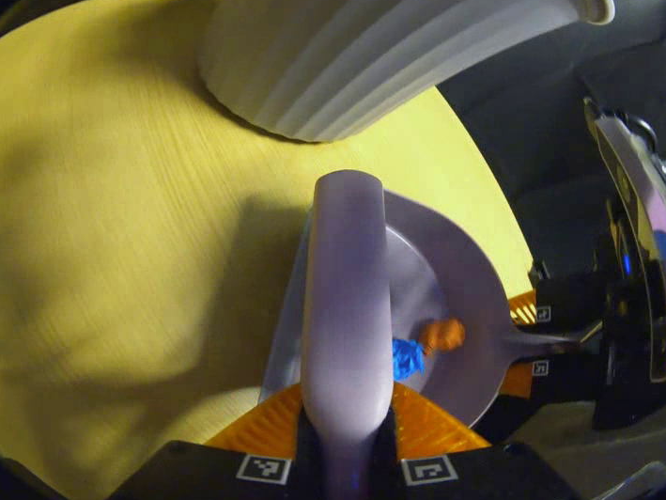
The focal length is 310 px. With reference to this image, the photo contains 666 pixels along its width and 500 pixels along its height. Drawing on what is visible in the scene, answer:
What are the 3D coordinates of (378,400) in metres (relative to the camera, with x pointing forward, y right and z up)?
(0.095, 0.016, -0.062)

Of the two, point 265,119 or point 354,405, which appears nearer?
point 354,405

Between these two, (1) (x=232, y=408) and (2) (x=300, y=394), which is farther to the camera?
(1) (x=232, y=408)

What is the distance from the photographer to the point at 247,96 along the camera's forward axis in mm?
184

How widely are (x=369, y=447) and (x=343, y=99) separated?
0.716ft

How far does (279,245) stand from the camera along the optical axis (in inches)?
8.77

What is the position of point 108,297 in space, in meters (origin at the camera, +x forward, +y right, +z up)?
(0.147, -0.140, -0.034)

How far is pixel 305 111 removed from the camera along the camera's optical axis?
0.634ft

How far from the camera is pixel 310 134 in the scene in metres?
0.228

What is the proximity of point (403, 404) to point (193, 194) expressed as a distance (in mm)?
193

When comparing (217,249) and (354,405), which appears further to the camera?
(217,249)

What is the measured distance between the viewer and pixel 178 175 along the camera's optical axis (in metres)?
0.189

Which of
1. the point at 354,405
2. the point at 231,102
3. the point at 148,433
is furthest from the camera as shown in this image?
the point at 231,102

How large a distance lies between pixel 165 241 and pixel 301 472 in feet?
0.557

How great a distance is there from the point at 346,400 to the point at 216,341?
0.389 ft

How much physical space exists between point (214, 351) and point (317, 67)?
211 millimetres

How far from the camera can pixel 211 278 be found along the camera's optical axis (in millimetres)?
189

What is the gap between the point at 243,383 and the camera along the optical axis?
0.589 ft

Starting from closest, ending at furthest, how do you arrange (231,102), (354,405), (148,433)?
(354,405), (148,433), (231,102)

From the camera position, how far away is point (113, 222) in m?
0.157

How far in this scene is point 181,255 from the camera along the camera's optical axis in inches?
7.10

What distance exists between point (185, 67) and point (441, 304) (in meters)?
0.350

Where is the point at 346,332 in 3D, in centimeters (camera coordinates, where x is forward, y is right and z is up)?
(10.7, 0.5, -3.4)
